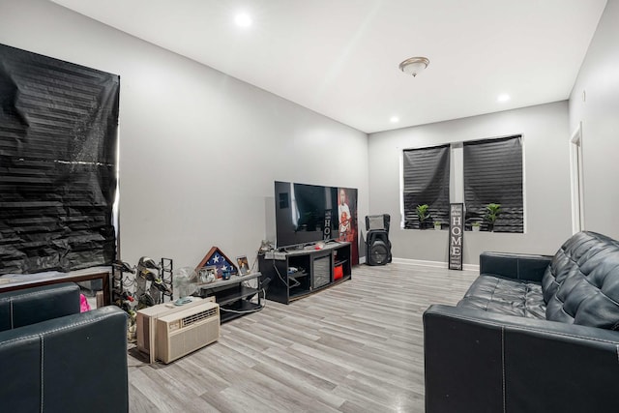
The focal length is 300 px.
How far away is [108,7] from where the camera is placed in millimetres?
2377

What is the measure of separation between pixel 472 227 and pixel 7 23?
615 cm

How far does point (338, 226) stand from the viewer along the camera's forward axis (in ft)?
15.9

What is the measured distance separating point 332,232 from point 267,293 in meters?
1.42

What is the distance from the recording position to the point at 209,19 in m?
2.55

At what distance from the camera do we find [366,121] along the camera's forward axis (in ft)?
18.5

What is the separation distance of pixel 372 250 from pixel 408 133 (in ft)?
7.91

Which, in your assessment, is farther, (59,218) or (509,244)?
(509,244)

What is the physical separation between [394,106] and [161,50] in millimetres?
3366

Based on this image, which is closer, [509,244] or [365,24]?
[365,24]

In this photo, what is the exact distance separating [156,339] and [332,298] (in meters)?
2.07

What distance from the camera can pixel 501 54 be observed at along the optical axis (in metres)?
3.18

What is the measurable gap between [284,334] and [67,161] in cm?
225

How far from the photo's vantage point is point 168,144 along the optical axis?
3023 mm

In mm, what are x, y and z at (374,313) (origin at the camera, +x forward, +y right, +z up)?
(3176, 683, -1123)

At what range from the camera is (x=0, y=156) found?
2.07 metres

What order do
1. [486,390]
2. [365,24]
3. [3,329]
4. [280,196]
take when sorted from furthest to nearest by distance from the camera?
[280,196] → [365,24] → [3,329] → [486,390]

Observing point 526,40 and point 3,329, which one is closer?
point 3,329

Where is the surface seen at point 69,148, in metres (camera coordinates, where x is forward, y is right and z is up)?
(2.37, -1.88, 0.45)

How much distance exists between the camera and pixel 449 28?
2.70 metres

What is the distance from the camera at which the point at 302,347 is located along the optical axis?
241 centimetres

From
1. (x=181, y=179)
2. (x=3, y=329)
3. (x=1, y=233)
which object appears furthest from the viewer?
(x=181, y=179)

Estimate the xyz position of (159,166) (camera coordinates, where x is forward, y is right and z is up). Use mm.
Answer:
(2939, -1457, 384)
